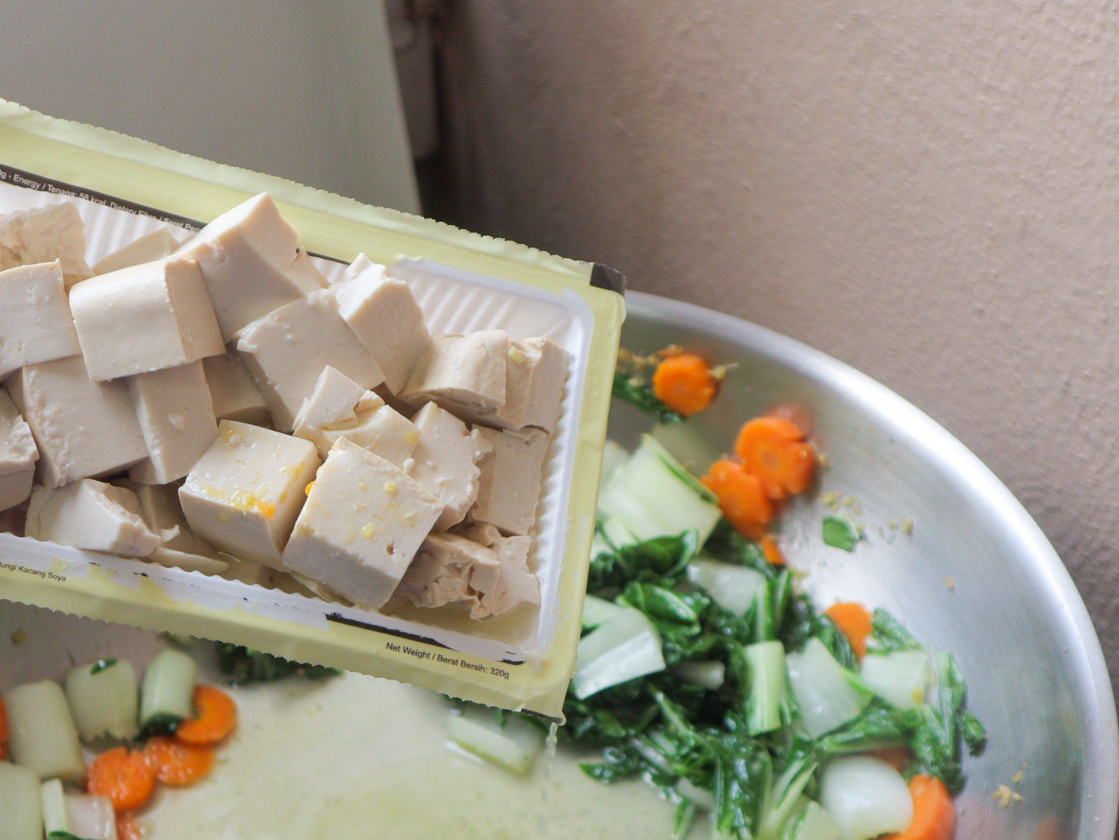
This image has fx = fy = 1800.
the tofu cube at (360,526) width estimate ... 0.022m
